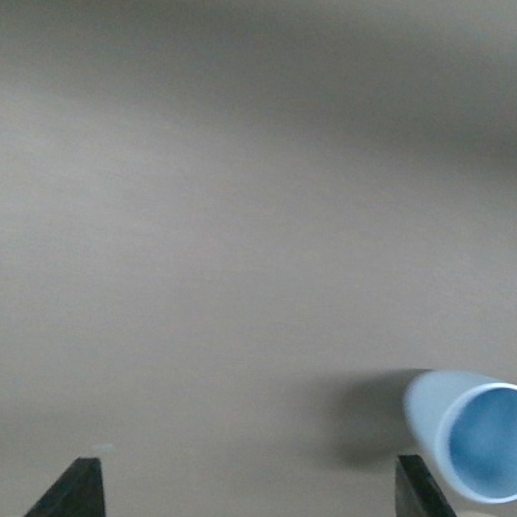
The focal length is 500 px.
Would you say the small light-blue plastic cup is left or right of the gripper?

right

Along the tool's pointing axis, how far past the tip is the small light-blue plastic cup?

8.4 in

